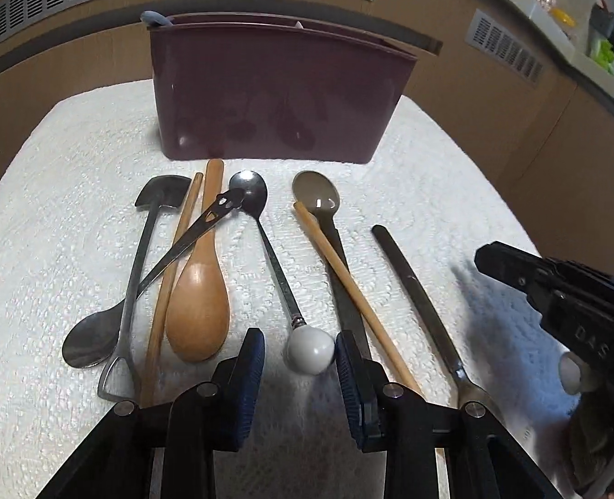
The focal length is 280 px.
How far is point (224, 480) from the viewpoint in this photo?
0.082m

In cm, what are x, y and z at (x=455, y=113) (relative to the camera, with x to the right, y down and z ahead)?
(30.7, -28.2, 47.3)

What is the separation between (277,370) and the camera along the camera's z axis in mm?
118

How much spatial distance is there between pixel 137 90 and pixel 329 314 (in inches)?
13.78

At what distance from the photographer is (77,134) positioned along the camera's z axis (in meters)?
0.194

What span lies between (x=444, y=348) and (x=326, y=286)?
0.249ft

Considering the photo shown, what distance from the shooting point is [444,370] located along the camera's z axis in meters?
0.133

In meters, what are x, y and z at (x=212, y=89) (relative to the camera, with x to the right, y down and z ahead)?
(-0.060, -0.103, 0.152)

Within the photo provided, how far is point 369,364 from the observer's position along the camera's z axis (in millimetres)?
88

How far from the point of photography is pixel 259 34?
128 mm

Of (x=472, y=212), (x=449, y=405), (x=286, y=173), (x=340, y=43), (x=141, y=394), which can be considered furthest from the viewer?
(x=472, y=212)

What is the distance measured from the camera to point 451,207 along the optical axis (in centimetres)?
22.7

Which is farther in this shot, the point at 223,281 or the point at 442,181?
the point at 442,181

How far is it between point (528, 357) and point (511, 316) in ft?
0.117

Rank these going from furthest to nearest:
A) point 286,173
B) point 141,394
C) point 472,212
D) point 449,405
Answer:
1. point 472,212
2. point 286,173
3. point 449,405
4. point 141,394

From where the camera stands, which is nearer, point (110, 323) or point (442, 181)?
point (110, 323)

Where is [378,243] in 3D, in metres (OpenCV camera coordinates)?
(0.046, -0.004, 0.179)

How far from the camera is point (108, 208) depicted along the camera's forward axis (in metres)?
0.151

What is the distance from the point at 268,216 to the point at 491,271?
14.6 cm

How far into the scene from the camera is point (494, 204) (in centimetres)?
25.5

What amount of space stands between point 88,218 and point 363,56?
20.9 centimetres

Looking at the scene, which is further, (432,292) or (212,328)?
(432,292)

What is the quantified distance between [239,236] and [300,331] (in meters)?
0.070
